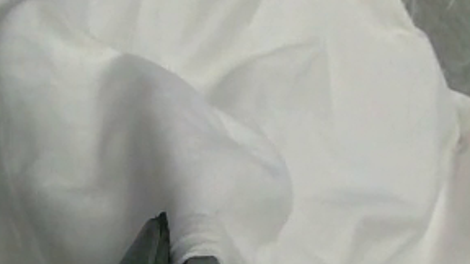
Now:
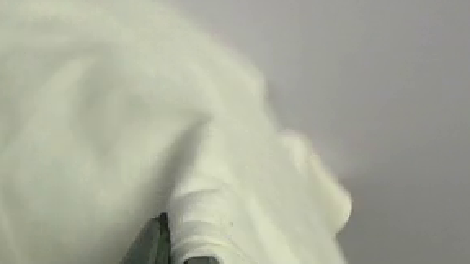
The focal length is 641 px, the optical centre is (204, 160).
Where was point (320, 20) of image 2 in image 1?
out of view
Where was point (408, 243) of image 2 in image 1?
out of view
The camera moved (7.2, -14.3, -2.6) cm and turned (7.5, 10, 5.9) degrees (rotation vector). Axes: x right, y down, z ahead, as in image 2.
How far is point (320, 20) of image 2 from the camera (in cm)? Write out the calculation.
Same point in image 1: out of view, so can't triangulate
Depth by eye ~ 53.1 cm
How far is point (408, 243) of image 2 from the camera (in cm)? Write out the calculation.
Same point in image 1: out of view, so can't triangulate
Depth by eye ~ 79.1 cm
